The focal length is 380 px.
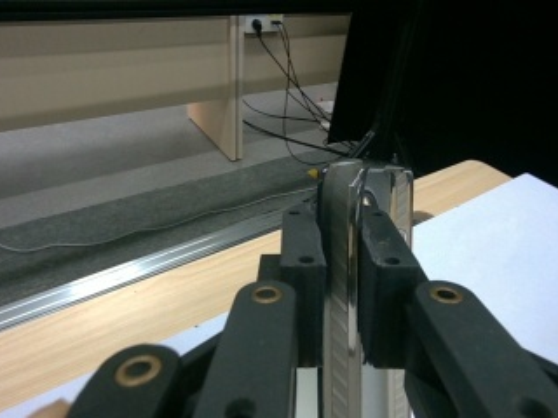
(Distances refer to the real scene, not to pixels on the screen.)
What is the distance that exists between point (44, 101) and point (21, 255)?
54.9cm

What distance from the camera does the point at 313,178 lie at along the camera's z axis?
71.84 inches

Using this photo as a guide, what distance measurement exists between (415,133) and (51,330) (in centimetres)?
139.5

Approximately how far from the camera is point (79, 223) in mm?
1513

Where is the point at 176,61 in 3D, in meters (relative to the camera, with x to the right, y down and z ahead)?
(-0.397, -0.578, 1.505)

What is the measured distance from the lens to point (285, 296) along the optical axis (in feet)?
0.228

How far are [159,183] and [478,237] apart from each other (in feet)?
4.903

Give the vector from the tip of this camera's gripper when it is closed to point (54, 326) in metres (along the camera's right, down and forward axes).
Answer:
(-0.238, 0.109, 0.274)

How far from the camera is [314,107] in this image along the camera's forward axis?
7.072 feet

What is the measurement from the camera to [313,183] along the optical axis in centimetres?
178.5

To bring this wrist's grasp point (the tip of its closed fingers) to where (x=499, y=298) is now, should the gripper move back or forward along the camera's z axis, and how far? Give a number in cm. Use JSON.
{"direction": "forward", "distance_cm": 29.2}

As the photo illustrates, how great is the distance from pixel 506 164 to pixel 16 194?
1890 mm

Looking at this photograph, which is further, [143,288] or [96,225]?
[96,225]

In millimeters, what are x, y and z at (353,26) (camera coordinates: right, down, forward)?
(274, -671, 1375)

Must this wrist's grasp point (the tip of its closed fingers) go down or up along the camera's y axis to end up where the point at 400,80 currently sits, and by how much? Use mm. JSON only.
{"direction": "up", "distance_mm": 494}

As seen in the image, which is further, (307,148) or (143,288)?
(307,148)

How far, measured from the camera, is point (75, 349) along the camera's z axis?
368 mm

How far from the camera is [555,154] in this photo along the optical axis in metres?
1.023

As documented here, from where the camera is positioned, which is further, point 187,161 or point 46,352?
point 187,161

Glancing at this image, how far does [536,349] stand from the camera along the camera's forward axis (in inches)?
14.01

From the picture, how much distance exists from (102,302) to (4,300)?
1.067 meters

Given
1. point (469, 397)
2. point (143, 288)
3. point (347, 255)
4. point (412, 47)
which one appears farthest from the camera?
point (412, 47)

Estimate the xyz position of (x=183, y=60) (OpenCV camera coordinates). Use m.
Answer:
(-0.372, -0.588, 1.512)

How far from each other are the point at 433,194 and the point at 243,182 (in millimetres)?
1250

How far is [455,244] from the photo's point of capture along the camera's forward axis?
47.2 cm

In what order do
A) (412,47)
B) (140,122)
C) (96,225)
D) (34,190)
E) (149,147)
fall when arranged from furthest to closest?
(140,122), (149,147), (34,190), (96,225), (412,47)

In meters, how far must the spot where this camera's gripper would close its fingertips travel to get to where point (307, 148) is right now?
1.944
